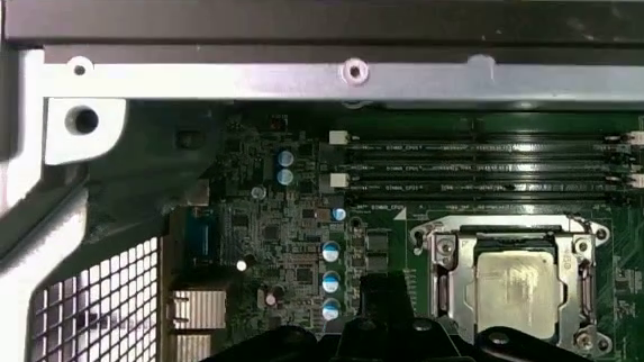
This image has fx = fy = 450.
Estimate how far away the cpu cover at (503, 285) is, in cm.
22.4
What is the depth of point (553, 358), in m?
0.099
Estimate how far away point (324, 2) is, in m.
0.080
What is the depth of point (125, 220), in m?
0.134
